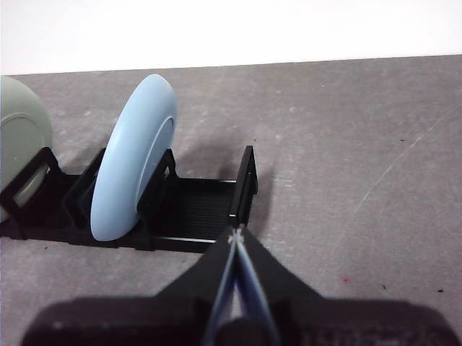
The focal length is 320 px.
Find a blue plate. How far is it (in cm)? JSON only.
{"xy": [141, 136], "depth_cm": 30.1}
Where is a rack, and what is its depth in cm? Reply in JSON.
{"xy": [185, 213], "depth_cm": 43.8}
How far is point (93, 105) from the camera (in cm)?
70.2
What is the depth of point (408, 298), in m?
0.32
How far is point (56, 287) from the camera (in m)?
0.38
